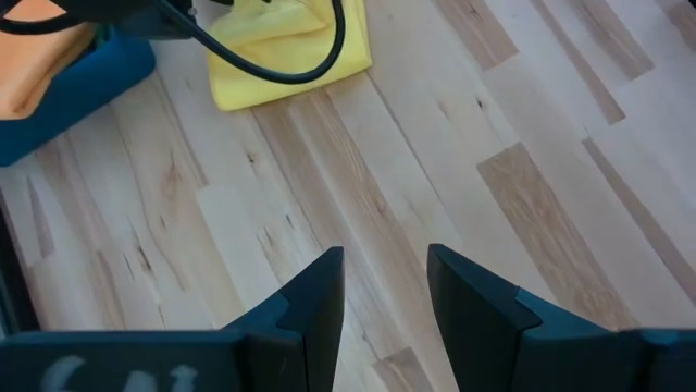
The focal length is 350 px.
Increasing the gripper's distance from the yellow towel located at (278, 32) requires a lateral move to the right.
In this photo, the way the orange towel located at (37, 54) must go, left or right, to reach the yellow towel located at (278, 32) is right.
Gripper direction (vertical, image) to get closer to the orange towel located at (37, 54): up.
